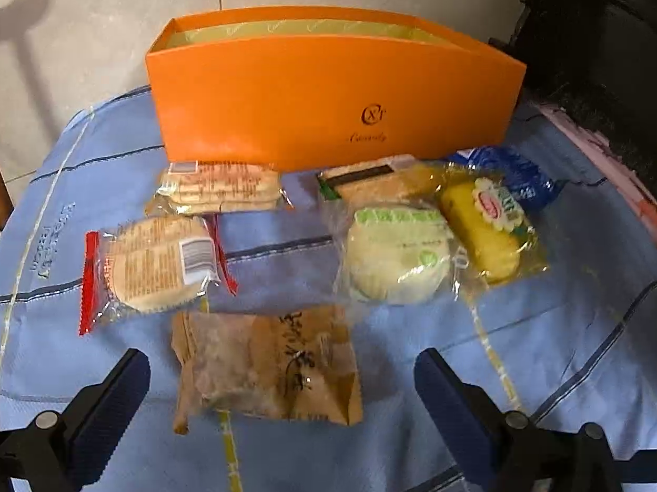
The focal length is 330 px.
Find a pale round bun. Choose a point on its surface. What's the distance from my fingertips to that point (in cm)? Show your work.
Where the fingertips would meet: pixel (281, 349), depth ~ 13.1 cm
Pale round bun: pixel (398, 260), depth ~ 16.3 cm
Ahead = object depth - fingertip depth = 16.3 - 13.1 = 3.2 cm
Right of the fingertips ~ 6.1 cm
Down from the fingertips ~ -3.6 cm
Total distance = sqrt(ahead**2 + right**2 + down**2) = sqrt(3.2**2 + 6.1**2 + (-3.6)**2) = 7.8 cm
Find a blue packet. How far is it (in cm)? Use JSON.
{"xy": [536, 190], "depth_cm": 20.9}
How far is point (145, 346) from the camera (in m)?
0.17
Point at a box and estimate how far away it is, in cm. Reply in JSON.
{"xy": [290, 88], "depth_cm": 19.9}
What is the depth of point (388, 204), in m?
0.18
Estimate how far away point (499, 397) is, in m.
0.14
